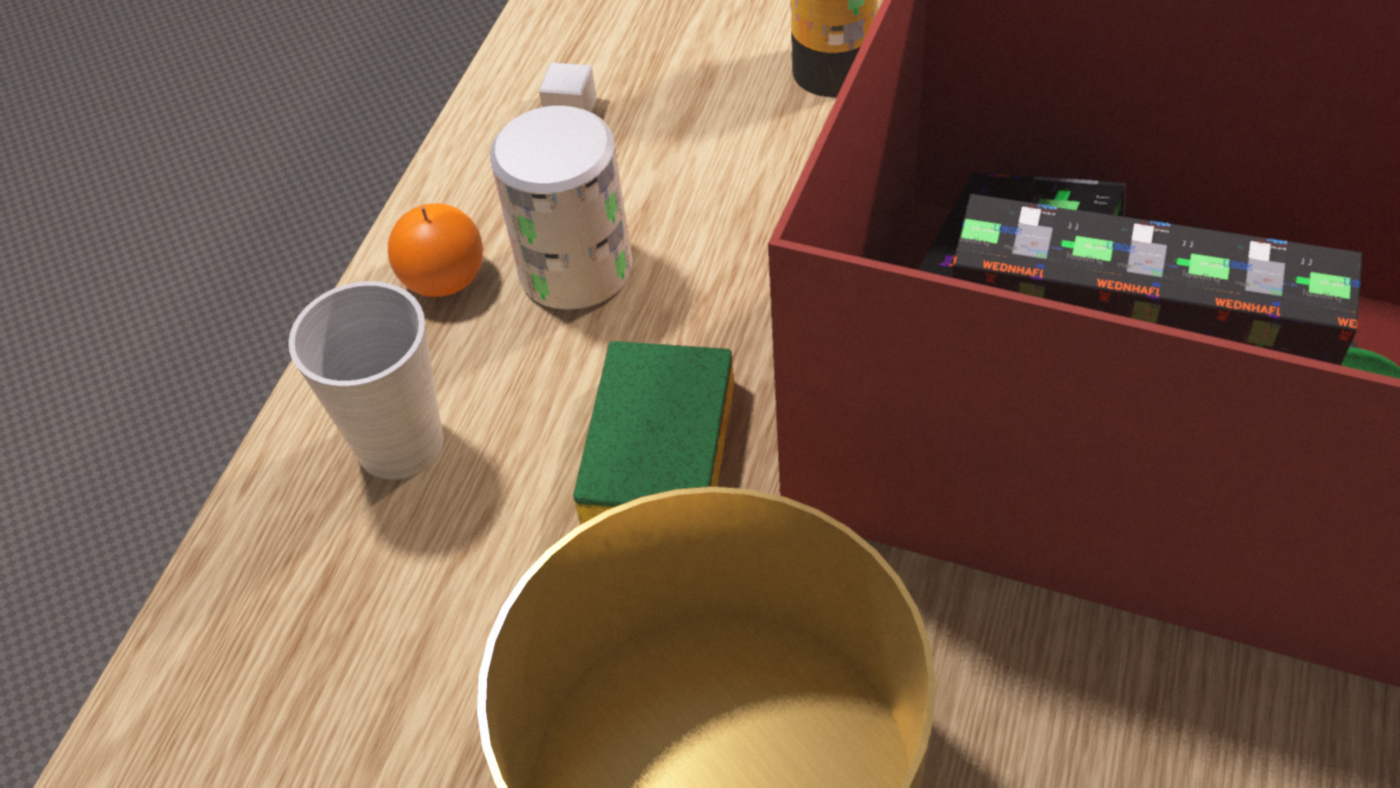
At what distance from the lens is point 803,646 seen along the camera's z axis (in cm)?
78.3

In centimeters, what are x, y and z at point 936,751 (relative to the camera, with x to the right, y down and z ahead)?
(11.8, 17.9, 74.6)

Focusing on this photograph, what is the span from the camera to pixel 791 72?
1.069 metres

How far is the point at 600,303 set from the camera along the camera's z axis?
3.103 feet

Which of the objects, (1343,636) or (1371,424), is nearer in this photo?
(1371,424)

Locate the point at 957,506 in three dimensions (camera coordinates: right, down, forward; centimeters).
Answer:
(13.2, 5.8, 76.7)

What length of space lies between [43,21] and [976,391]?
2.301 metres

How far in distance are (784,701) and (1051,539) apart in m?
0.159

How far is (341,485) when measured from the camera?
872mm

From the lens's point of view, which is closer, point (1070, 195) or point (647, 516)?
point (647, 516)

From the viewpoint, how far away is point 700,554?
0.754m

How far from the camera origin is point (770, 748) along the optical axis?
749 millimetres

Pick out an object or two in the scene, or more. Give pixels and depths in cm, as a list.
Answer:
- can [563, 206]: 86.8 cm
- cube [568, 86]: 103.0 cm

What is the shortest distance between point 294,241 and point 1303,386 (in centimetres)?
177.3

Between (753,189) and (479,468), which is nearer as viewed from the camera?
(479,468)

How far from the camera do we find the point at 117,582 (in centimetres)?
182.1

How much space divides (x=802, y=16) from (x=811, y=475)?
366mm

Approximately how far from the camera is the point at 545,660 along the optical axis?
2.421ft
